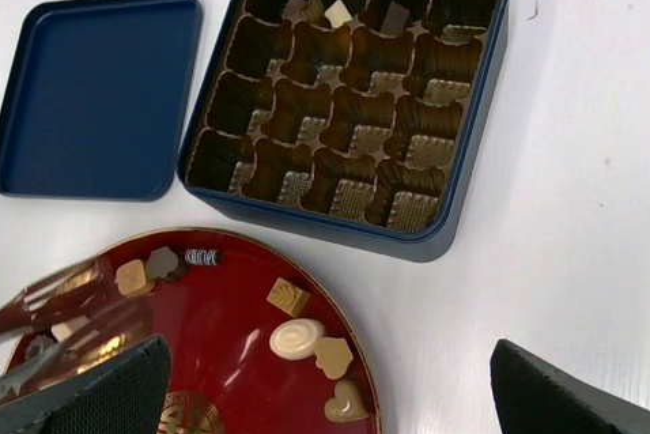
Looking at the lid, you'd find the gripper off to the right in this shot.
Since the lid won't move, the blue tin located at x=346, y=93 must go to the left in the image to meet it.
